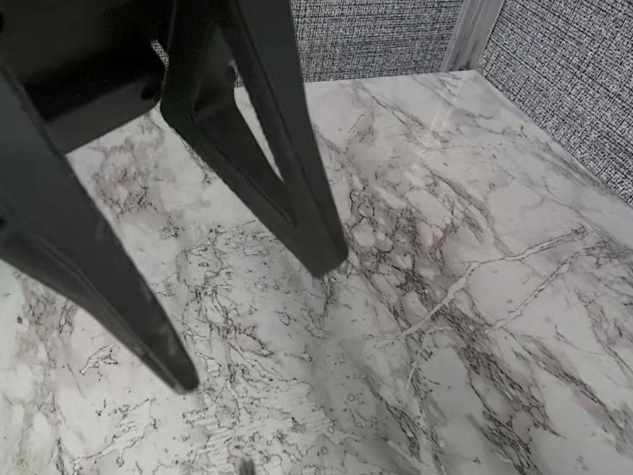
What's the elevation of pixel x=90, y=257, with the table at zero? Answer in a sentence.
Its height is 0.254 m.
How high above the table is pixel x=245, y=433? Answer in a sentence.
It's 0.000 m up.
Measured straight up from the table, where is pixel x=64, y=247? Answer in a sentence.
Its height is 0.256 m.
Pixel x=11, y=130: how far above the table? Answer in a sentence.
It's 0.274 m up.
